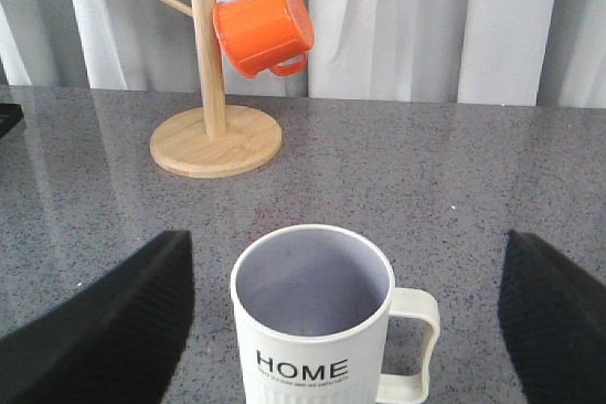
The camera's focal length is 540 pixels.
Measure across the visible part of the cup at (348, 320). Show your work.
Real size ≈ 10.0 cm
Edge pixels: (235, 320), (438, 320)
Size in pixels = 438 - 235 = 203 px
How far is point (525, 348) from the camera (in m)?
0.104
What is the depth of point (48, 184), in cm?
49.6
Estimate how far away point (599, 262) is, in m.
0.433
